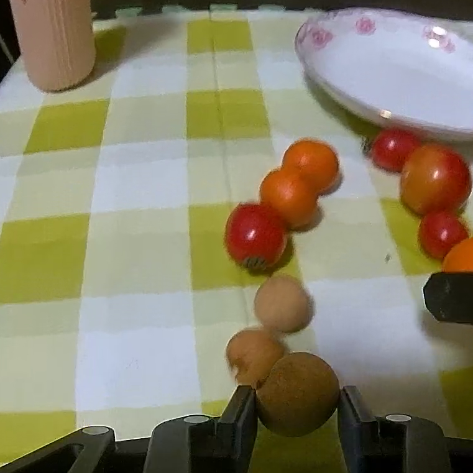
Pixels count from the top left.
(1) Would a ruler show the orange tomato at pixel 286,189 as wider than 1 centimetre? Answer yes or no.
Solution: yes
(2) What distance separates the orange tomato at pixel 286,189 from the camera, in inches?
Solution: 9.1 inches
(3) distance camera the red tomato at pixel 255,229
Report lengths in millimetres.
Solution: 218 millimetres
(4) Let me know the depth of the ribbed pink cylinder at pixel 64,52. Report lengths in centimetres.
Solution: 27.0 centimetres
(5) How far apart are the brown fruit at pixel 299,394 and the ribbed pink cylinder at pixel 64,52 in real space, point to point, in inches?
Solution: 11.5 inches
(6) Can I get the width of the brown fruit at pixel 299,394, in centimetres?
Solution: 2.4 centimetres
